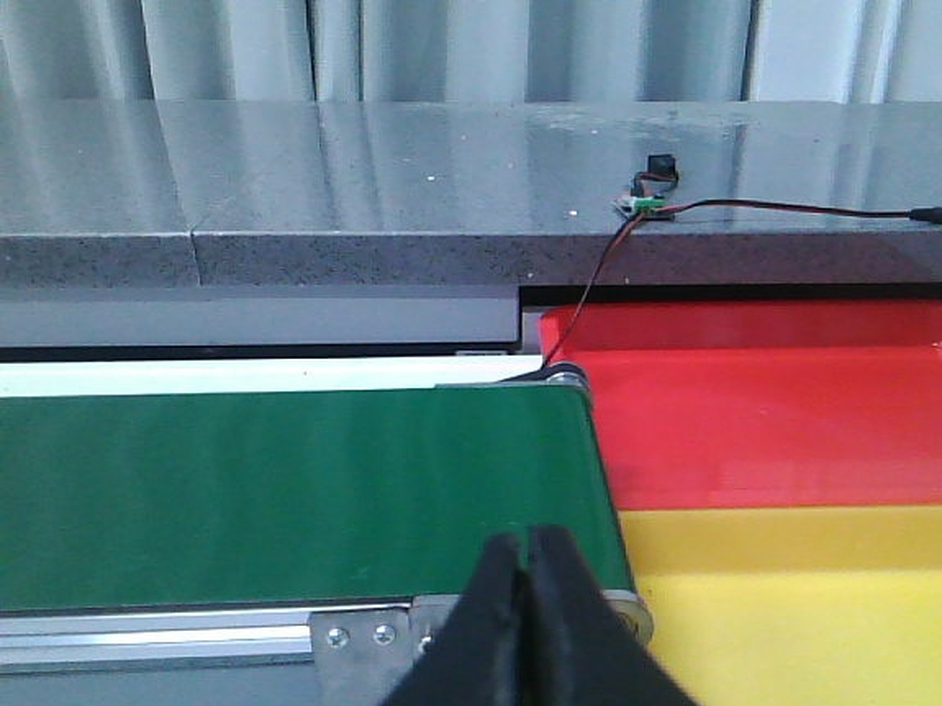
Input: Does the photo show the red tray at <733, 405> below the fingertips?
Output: No.
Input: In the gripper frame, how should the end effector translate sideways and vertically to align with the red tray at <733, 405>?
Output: 13.5 centimetres to the right, 13.5 centimetres down.
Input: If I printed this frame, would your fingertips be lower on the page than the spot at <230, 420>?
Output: Yes.
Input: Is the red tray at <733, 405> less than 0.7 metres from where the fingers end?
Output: Yes.
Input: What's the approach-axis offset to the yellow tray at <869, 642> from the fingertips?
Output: 18.4 centimetres.
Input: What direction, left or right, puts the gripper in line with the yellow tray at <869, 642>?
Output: Right.
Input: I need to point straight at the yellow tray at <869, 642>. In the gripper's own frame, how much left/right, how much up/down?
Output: 14.3 centimetres to the right, 15.5 centimetres down.
